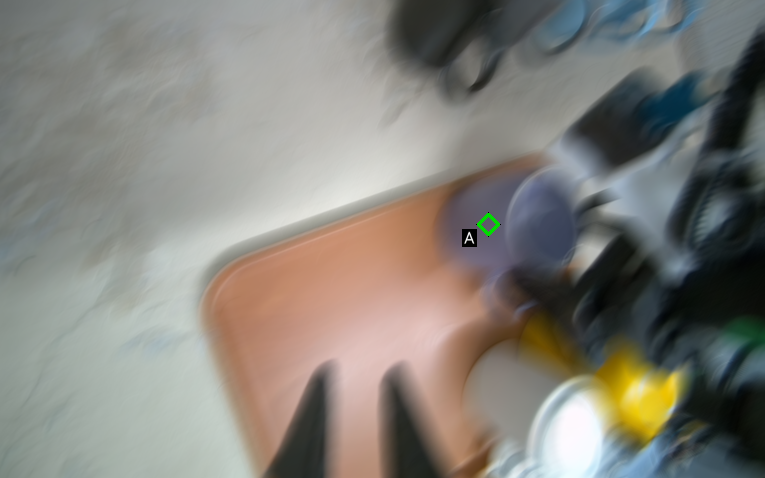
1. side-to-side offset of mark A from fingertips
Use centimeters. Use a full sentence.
The side offset from the fingertips to mark A works out to 10.4 cm to the right.
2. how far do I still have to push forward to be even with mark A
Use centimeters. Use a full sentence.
Depth-wise, along the approach, mark A lies in front of the fingers by 13.9 cm.
